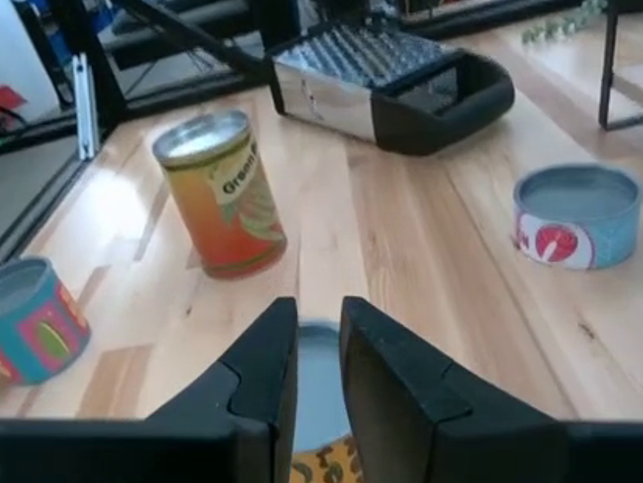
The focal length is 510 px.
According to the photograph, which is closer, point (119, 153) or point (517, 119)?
point (517, 119)

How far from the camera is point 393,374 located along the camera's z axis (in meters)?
0.072

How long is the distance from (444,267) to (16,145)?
0.749 meters

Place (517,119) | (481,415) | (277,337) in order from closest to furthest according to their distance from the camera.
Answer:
1. (481,415)
2. (277,337)
3. (517,119)

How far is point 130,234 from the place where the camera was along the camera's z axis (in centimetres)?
44.5

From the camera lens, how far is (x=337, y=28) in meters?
0.603

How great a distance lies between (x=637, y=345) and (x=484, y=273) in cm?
8.4

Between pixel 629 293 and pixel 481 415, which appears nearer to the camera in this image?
pixel 481 415

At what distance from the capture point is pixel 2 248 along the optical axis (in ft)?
1.561

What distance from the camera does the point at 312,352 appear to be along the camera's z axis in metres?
0.216

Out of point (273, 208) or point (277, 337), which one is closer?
point (277, 337)

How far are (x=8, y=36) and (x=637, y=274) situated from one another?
16.845ft

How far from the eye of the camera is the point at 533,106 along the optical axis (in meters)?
0.477

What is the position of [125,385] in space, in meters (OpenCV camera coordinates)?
(-0.120, 0.088, 0.296)

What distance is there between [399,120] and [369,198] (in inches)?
3.28

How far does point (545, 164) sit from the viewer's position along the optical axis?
15.59 inches

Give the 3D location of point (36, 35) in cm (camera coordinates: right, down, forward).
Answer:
(-252.4, -182.8, 416.9)

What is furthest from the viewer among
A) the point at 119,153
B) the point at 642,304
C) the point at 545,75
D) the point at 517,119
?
the point at 119,153

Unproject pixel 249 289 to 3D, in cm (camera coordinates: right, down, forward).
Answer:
(-5.1, 3.3, 34.8)

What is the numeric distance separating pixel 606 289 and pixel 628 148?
0.156 metres

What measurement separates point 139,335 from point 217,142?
0.141m

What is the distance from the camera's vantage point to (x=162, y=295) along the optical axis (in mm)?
362

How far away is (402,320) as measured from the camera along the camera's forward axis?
29.6 cm
